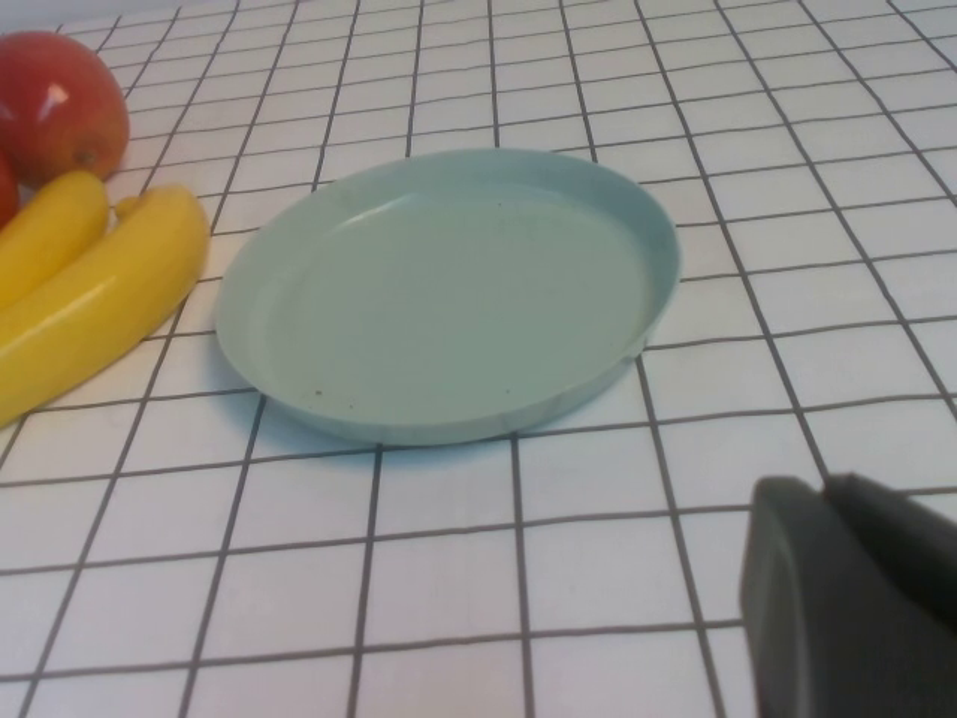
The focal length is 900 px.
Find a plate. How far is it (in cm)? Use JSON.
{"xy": [446, 298], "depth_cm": 39.6}
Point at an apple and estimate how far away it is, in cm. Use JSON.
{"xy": [65, 120], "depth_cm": 46.6}
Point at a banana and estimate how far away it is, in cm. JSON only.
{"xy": [81, 320], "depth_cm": 37.1}
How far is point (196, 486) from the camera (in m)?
0.34
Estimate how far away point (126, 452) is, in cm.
35.5
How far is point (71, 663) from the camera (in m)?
0.28
